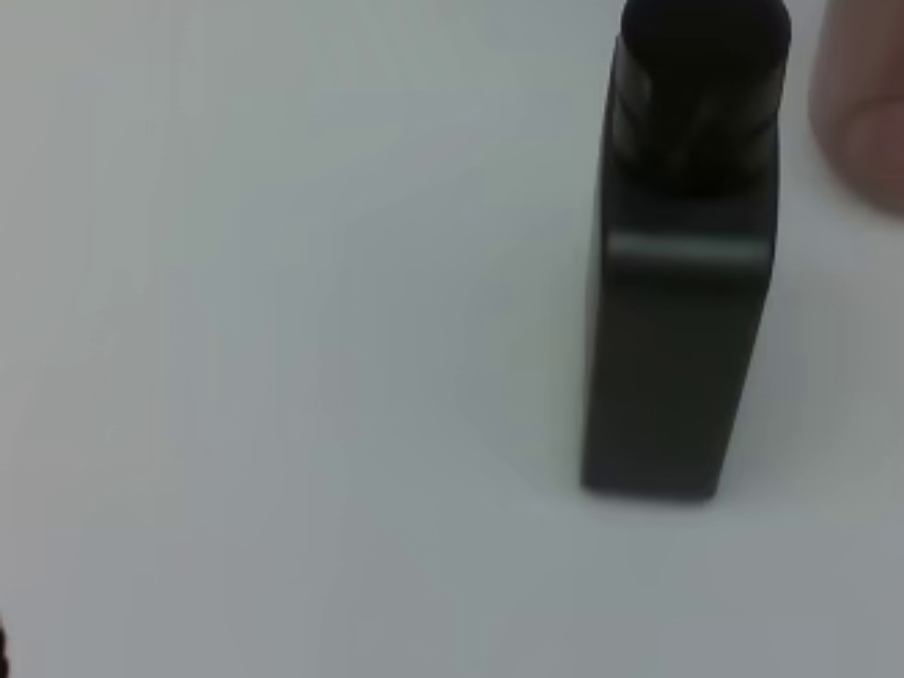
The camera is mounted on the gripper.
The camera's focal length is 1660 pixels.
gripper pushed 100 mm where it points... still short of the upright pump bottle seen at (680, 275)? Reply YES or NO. YES
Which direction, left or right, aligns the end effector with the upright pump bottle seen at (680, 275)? right
